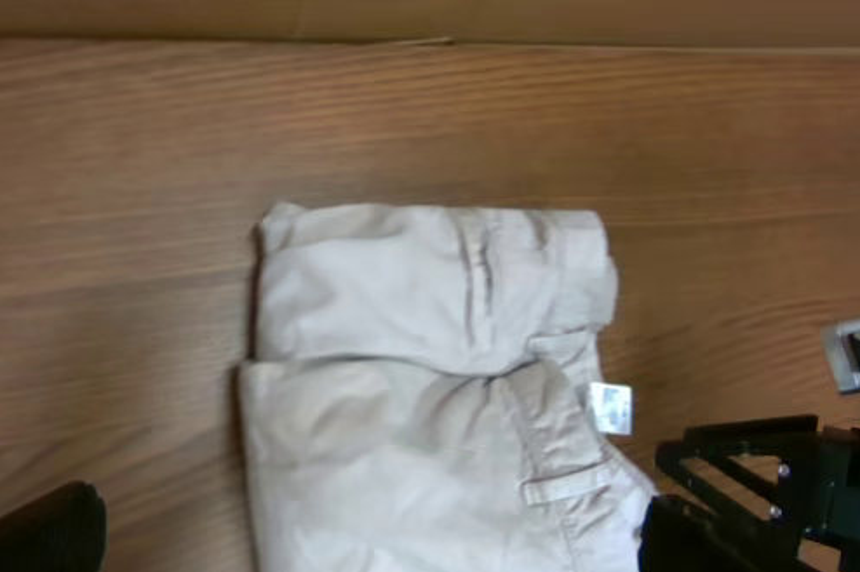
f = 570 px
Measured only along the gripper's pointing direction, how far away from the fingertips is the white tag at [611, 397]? The white tag at [611, 397]: 31.0cm.
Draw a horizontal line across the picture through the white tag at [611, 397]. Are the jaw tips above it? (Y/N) N.
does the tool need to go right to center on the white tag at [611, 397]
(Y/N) Y.
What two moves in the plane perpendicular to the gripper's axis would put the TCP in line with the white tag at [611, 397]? Move 19.0cm right and 18.8cm down.
